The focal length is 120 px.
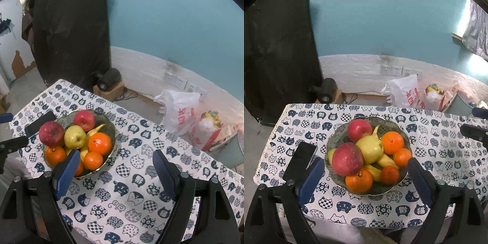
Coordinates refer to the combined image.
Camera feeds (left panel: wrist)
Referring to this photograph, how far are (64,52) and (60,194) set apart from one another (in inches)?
29.96

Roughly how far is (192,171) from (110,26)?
3.370ft

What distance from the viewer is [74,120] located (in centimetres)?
34.3

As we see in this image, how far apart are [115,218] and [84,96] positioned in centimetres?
47.1

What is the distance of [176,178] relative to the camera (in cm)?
7.0

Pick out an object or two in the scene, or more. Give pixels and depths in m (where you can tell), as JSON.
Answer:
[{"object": "cat-print tablecloth", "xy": [131, 187], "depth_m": 0.268}, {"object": "scalloped bowl", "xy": [111, 128], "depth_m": 0.346}, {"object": "yellow-green apple", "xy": [75, 137], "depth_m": 0.276}, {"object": "bin", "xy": [234, 150]}, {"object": "black phone", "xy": [40, 124]}]

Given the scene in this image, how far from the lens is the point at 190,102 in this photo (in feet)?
2.11

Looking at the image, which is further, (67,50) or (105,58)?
(105,58)

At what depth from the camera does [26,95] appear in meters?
1.22

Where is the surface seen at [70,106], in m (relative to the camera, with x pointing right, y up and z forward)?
(-0.222, 0.068, 0.470)

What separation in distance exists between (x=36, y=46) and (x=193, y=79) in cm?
107.4

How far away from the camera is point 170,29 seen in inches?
19.10

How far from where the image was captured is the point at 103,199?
24.0 cm

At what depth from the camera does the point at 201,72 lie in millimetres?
552

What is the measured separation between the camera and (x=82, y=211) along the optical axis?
214mm

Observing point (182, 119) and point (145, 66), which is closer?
point (182, 119)

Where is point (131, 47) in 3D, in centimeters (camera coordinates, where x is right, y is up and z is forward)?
(7.8, 55.7, 73.2)

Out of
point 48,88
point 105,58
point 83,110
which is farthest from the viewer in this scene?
point 105,58
